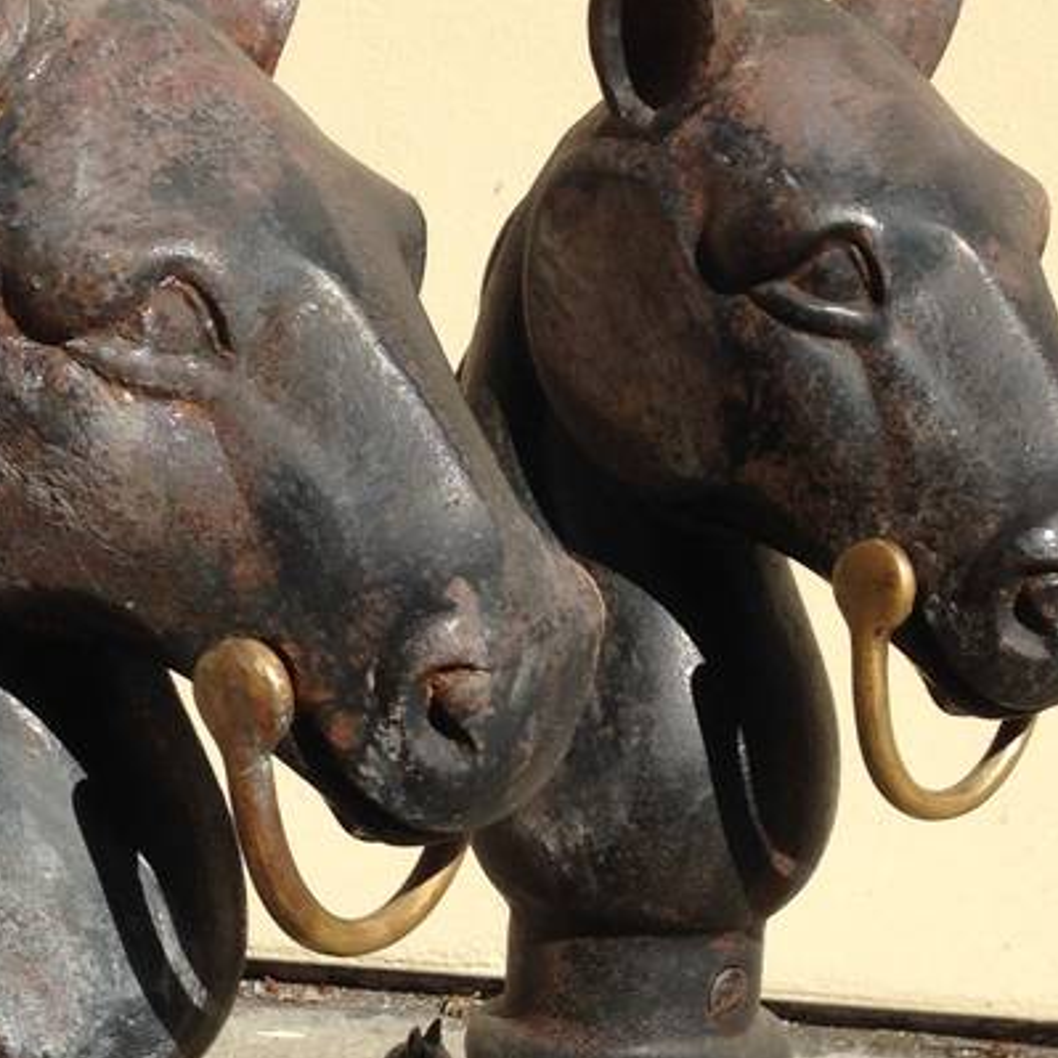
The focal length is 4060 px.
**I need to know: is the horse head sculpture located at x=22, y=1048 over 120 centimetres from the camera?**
no

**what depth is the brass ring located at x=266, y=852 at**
Its depth is about 74 centimetres.

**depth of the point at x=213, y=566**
It's about 74 centimetres away.

